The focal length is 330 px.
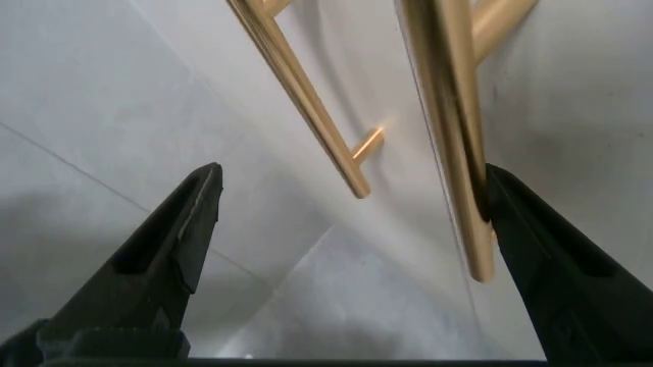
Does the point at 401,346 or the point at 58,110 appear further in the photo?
the point at 401,346

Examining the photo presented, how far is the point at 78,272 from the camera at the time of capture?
0.51 metres

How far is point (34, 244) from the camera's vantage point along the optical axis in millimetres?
452

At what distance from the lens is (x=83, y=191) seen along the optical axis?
17.83 inches

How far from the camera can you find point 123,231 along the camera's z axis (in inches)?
20.36

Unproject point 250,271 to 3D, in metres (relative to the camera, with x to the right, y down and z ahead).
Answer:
(-0.163, 0.196, 0.725)

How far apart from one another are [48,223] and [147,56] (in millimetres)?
267

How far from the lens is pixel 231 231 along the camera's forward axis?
24.94 inches

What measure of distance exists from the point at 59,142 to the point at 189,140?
0.15m

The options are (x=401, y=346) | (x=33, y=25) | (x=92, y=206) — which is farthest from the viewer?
(x=401, y=346)

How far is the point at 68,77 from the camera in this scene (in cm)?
37.4

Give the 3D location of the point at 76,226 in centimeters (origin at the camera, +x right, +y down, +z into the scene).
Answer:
(-35.7, 6.4, 47.3)

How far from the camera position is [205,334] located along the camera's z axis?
0.75 metres

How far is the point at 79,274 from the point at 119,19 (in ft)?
1.25

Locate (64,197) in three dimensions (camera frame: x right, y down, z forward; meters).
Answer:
(-0.352, 0.021, 0.445)

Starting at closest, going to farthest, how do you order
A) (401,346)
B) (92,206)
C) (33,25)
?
(33,25)
(92,206)
(401,346)

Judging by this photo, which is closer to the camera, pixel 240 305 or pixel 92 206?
pixel 92 206

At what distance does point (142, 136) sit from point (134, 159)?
0.120 feet

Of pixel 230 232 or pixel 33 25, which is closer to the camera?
pixel 33 25

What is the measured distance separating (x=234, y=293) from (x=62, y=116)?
48.1 centimetres

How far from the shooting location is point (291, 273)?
0.82m

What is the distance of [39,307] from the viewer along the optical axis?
49.2 centimetres

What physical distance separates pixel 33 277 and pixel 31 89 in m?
0.28
